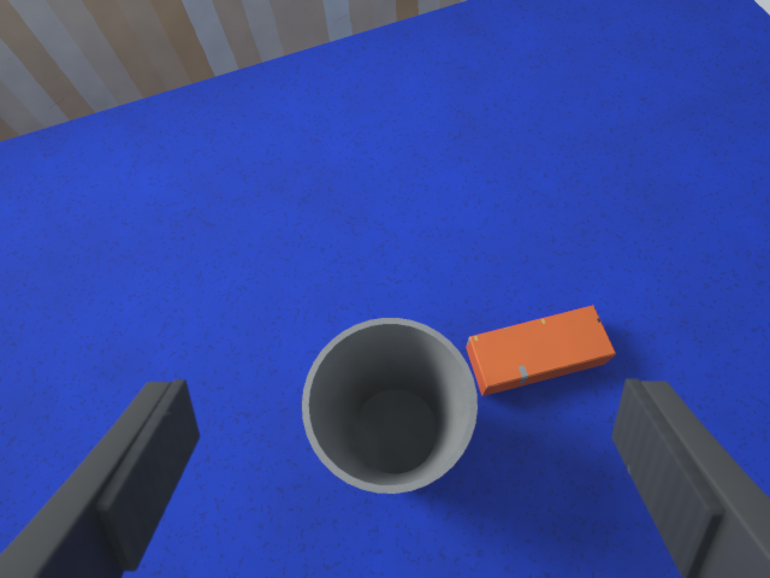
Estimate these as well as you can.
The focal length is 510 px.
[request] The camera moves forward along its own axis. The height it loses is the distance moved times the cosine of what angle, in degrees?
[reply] 25 deg.
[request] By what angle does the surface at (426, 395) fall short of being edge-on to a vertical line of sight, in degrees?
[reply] 10 deg.
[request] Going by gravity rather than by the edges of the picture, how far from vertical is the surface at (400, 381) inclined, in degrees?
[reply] 8 deg.
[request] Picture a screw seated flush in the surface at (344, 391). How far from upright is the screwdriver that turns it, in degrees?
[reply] 82 deg.
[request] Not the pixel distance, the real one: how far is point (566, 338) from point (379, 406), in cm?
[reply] 11.3 cm.
